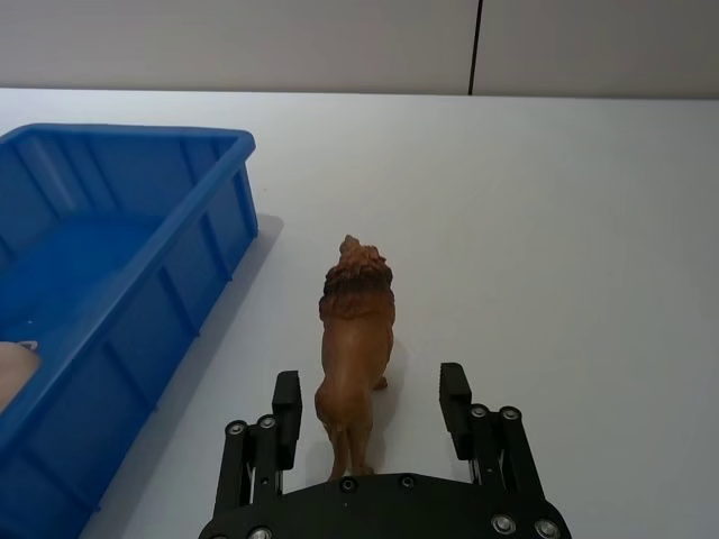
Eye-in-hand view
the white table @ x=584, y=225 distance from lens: 315 millimeters.
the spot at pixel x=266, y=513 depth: 104 millimeters.
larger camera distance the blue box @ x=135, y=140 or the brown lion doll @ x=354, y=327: The blue box.
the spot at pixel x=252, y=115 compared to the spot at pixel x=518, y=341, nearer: The spot at pixel x=518, y=341.
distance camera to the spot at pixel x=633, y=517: 174 millimeters.
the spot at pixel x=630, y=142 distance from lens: 401 millimeters.
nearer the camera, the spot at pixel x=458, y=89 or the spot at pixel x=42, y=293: The spot at pixel x=42, y=293.
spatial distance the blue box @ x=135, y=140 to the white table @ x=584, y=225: 320 millimeters.
